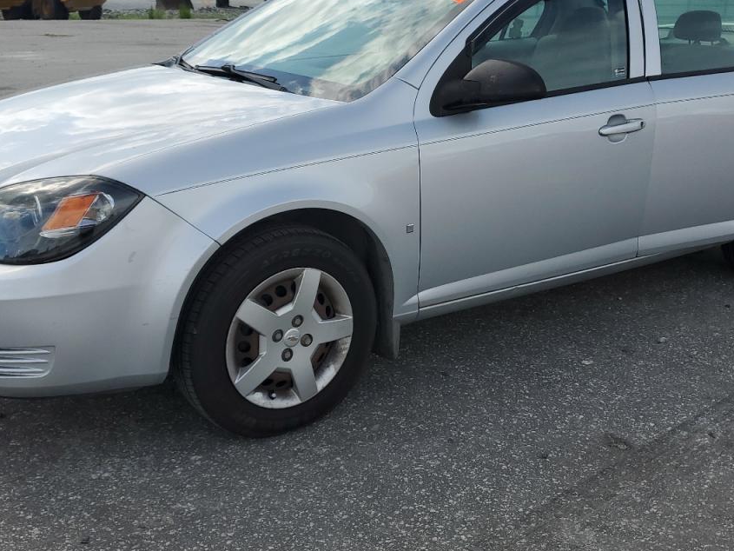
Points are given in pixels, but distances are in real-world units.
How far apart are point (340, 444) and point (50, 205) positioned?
48.4 inches

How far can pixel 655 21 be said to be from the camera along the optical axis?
4.27m

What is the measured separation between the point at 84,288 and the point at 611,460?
5.82 ft

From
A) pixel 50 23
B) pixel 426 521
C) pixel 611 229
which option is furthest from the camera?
pixel 50 23

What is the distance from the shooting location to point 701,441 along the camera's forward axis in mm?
3420

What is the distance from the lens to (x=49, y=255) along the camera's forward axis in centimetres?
293

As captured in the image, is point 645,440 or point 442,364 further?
point 442,364

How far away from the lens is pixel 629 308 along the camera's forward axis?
476 cm

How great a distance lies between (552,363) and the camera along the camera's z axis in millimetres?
4081

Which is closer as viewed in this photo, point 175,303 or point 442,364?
point 175,303

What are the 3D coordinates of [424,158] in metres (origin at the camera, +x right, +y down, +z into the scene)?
(0.20, -0.41, 3.49)

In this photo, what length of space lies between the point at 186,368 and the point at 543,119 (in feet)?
5.52

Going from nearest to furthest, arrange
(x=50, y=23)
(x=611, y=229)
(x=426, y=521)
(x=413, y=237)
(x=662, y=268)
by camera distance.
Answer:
(x=426, y=521)
(x=413, y=237)
(x=611, y=229)
(x=662, y=268)
(x=50, y=23)

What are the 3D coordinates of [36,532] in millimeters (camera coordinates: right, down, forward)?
(-936, 725, 2814)

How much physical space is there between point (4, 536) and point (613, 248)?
2.67 metres

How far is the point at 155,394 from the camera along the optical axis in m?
3.70

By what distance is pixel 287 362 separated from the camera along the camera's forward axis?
331 cm

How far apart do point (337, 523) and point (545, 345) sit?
1.68 meters

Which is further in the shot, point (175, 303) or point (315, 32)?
point (315, 32)

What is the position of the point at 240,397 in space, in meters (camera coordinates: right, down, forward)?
(-0.41, 0.40, 3.24)

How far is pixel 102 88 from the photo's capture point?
4058mm

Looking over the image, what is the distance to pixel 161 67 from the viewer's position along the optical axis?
4508 mm

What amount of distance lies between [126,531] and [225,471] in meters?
0.42
